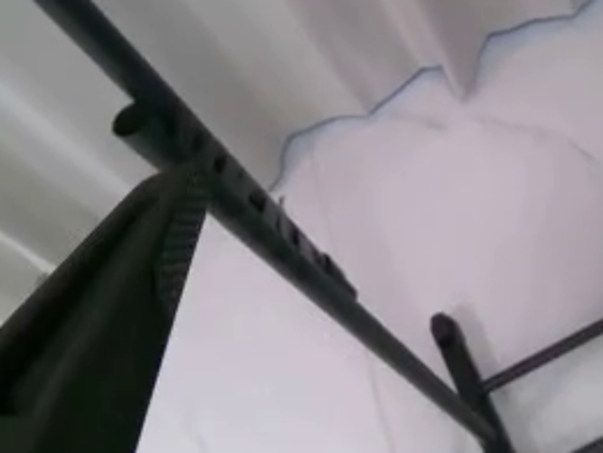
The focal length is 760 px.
How far into the scene is pixel x=523, y=61, counting from the camera? (in m) A rough figure will do.
1.3 meters
What distance separates pixel x=234, y=451 from the camera? (in m) A rough figure will do.
1.2 meters
Next, the distance between pixel x=56, y=82 and pixel x=236, y=135. (in m) A rough figure will do.
0.3 meters
depth from camera for pixel x=56, y=82
(in m) A rough figure will do.
1.2 meters
Give me the range from the camera to pixel x=333, y=12. (in m) A rough figure will do.
1.2 meters
How much distance separates the camera from pixel x=236, y=135? (in m) A rough figure will do.
1.3 meters
